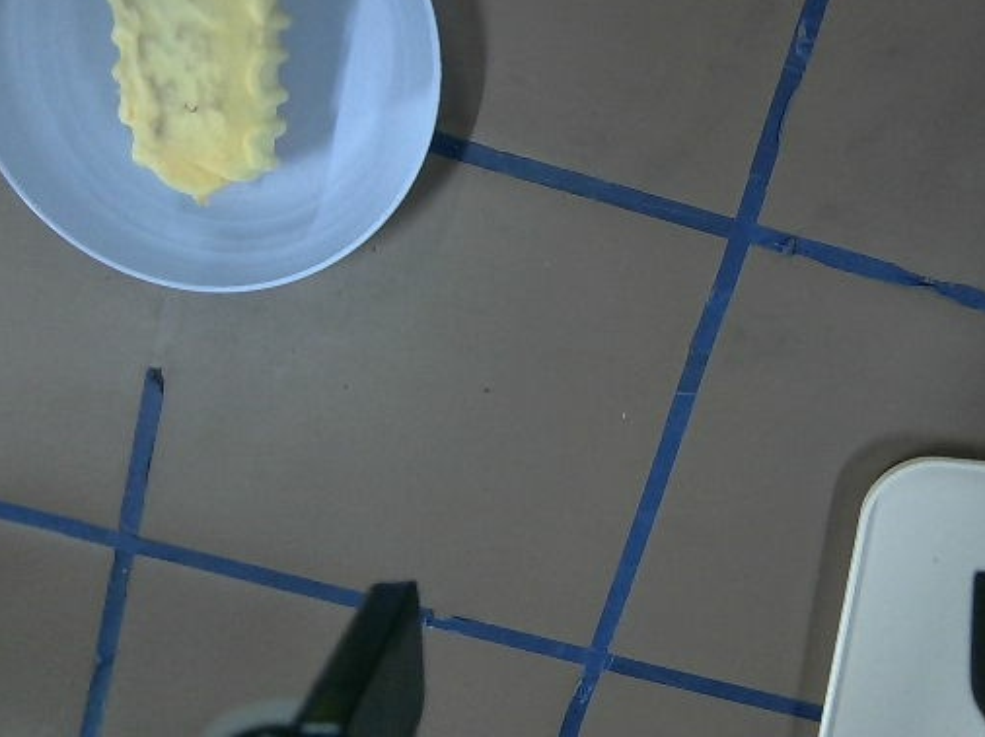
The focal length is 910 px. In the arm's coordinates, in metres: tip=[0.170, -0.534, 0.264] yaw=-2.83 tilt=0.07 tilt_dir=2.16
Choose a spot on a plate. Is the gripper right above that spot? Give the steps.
Plate: pixel (361, 74)
Going straight down, the gripper lands at: (638, 292)
Gap right in the picture: about -0.121 m
Gap up in the picture: about 0.102 m
Picture right, in the arm's axes = (cos(yaw), sin(yaw)) = (cos(-2.83), sin(-2.83)) = (-0.952, -0.307)
Picture up, in the arm's axes = (-sin(yaw), cos(yaw)) = (0.307, -0.952)
Move = gap right * picture right + gap up * picture up = -0.121 * (-0.952, -0.307) + 0.102 * (0.307, -0.952) = (0.147, -0.060) m
New position = tip + move = (0.170, -0.534) + (0.147, -0.060) = (0.317, -0.594) m
Length of the move = sqrt(0.147^2 + (-0.060)^2) = 0.159 m
Lined up (within 0.02 m)? 0.159 >= 0.02, so no
